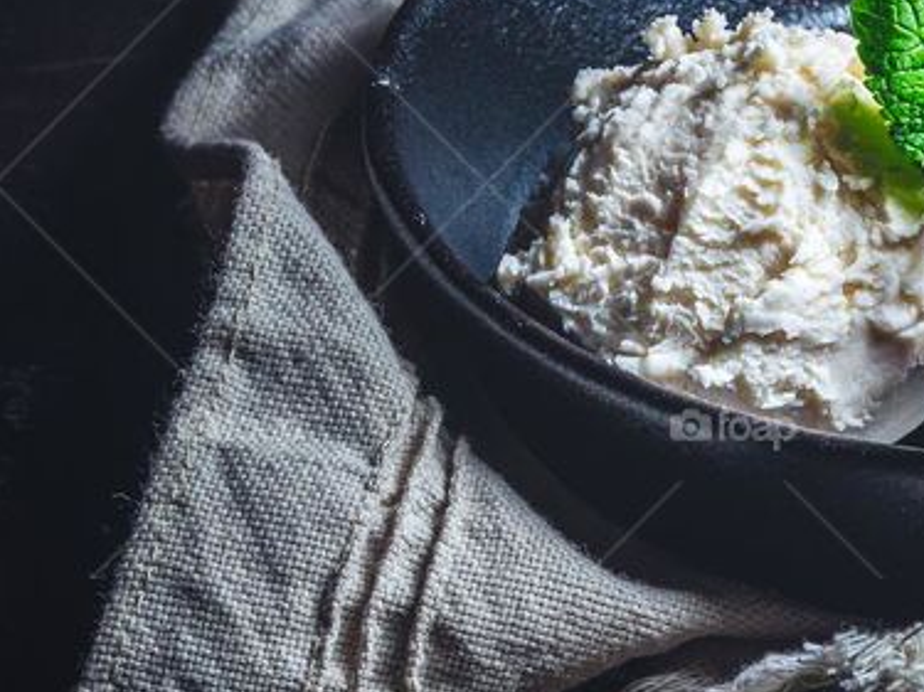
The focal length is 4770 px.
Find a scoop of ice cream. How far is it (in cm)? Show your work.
Location: (740, 227)
Edges: (580, 80), (905, 378)
Apparent size = √((905 - 580)² + (378 - 80)²) = 441 px
True size ≈ 5.3 cm
Distance from the camera = focal length × true size / apparent size = 4770 × 5.3 / 441 = 57.3 cm
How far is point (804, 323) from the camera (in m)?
0.563
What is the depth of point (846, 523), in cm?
54.7
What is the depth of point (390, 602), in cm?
57.1
